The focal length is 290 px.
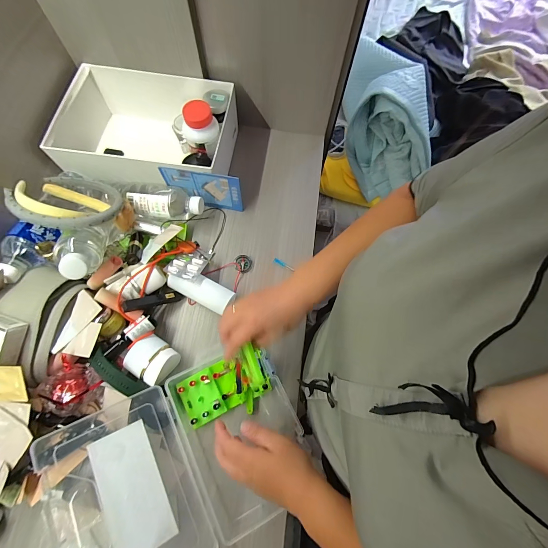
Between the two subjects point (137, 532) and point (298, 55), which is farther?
point (298, 55)

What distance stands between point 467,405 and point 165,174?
1.704ft

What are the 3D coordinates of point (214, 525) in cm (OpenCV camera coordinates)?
(-7.9, 33.2, 38.7)

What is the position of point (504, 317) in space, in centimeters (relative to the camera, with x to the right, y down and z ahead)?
(13.3, 2.5, 16.9)

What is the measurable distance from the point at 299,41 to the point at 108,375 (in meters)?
0.675

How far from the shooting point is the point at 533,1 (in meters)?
1.160

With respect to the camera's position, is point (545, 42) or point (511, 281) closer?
point (511, 281)

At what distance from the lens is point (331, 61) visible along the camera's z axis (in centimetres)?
60.4

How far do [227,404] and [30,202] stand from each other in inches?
16.13

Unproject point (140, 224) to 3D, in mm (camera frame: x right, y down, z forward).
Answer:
(-241, -90, 530)

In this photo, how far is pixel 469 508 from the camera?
16.8cm

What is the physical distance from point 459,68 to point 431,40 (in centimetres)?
16.0

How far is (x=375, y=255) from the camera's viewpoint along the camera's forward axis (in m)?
0.265

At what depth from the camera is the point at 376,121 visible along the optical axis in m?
0.781

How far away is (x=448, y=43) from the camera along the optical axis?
1.058 m

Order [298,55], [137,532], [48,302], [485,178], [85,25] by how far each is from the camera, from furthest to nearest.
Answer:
[298,55] → [85,25] → [48,302] → [137,532] → [485,178]

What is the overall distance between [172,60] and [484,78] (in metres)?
1.001

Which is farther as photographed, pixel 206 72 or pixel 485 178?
pixel 206 72

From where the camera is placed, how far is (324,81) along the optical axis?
0.631 meters

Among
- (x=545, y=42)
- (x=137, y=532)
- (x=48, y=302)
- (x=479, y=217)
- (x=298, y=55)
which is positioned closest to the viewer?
(x=479, y=217)

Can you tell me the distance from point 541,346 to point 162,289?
48.3 centimetres

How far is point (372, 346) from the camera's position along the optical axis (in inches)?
9.56

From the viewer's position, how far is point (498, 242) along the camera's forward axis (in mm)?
175
